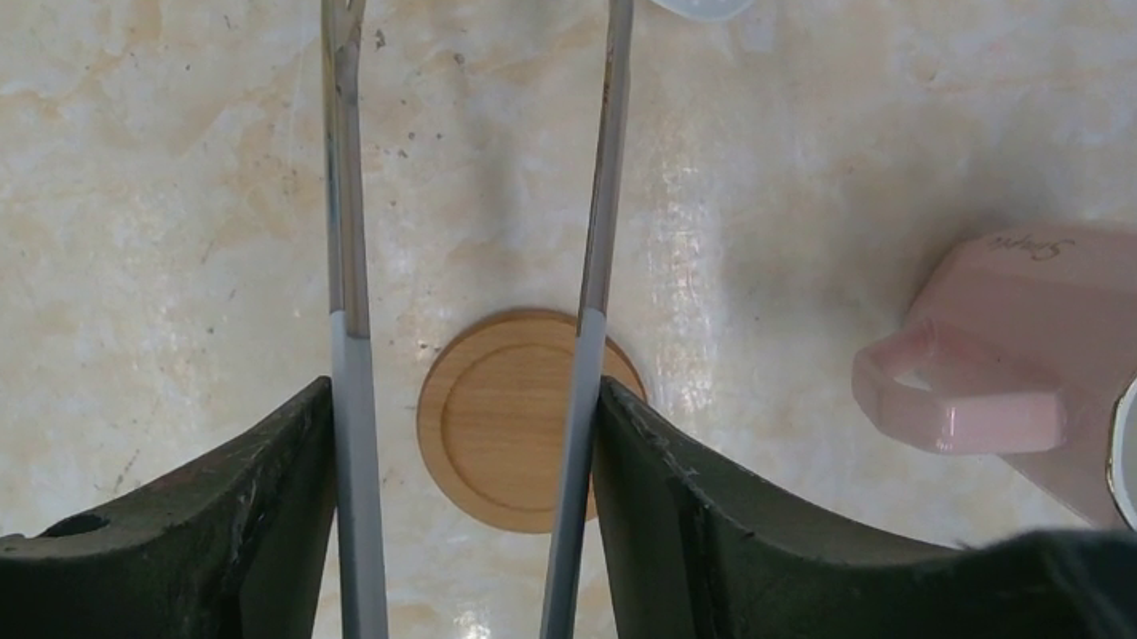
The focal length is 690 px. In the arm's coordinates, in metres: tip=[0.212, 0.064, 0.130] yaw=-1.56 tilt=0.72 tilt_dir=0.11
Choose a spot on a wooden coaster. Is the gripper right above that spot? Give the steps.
Wooden coaster: at (503, 430)
Where the gripper would land: (498, 297)
Offset right in the picture ≈ 0.002 m
Offset up in the picture ≈ -0.052 m
Picture right, in the arm's axes = (cos(yaw), sin(yaw)) = (cos(-1.56), sin(-1.56)) = (0.011, -1.000)
Picture up, in the arm's axes = (-sin(yaw), cos(yaw)) = (1.000, 0.011)
Move = offset right * picture right + offset up * picture up = 0.002 * (0.011, -1.000) + (-0.052) * (1.000, 0.011) = (-0.052, -0.003) m
New position = tip + move = (0.212, 0.064) + (-0.052, -0.003) = (0.160, 0.061) m
Length of the move = sqrt((-0.052)^2 + (-0.003)^2) = 0.052 m
Lined up (within 0.02 m)? 0.052 >= 0.02, so no
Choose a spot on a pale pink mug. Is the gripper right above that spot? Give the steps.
Pale pink mug: at (1022, 318)
Where the gripper would land: (498, 297)
Offset right in the picture ≈ 0.147 m
Offset up in the picture ≈ 0.008 m, ignoring height (the point only appears below the landing spot because of the viewpoint)
Picture right, in the arm's axes = (cos(yaw), sin(yaw)) = (cos(-1.56), sin(-1.56)) = (0.011, -1.000)
Picture up, in the arm's axes = (-sin(yaw), cos(yaw)) = (1.000, 0.011)
Move = offset right * picture right + offset up * picture up = 0.147 * (0.011, -1.000) + 0.008 * (1.000, 0.011) = (0.010, -0.147) m
New position = tip + move = (0.212, 0.064) + (0.010, -0.147) = (0.222, -0.083) m
Length of the move = sqrt(0.010^2 + (-0.147)^2) = 0.147 m
Lined up (within 0.02 m)? 0.147 >= 0.02, so no
